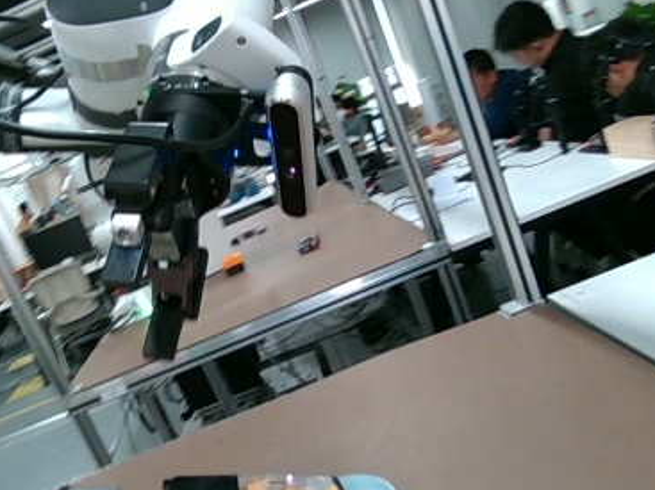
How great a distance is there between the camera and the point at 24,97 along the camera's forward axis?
0.598 metres

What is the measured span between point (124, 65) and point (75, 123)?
0.262ft

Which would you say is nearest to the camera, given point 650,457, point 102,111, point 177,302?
point 177,302

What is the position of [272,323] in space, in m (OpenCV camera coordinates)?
(-0.160, 0.224, 1.954)

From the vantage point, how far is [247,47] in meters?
0.483

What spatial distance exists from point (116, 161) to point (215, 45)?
4.15 inches

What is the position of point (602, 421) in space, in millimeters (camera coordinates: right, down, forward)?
(343, 223, 885)

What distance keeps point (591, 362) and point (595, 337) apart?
0.272 ft

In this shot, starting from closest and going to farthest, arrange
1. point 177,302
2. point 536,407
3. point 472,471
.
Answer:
point 177,302, point 472,471, point 536,407

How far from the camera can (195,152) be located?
0.455 metres

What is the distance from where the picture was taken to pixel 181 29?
51.8 centimetres

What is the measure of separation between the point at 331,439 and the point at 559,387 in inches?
13.84

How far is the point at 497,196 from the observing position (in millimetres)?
1287

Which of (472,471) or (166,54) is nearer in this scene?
(166,54)

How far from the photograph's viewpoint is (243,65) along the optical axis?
0.486 meters

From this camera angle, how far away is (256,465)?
109.3 cm

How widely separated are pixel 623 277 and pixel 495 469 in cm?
59.0

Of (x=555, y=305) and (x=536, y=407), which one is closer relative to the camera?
(x=536, y=407)

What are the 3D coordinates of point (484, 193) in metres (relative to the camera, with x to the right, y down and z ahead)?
(0.279, -0.090, 1.292)

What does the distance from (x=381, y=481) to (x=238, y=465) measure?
1.041 feet

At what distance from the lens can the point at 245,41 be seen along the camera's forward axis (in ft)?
1.584

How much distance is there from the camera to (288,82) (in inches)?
18.49

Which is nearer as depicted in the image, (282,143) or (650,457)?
(282,143)
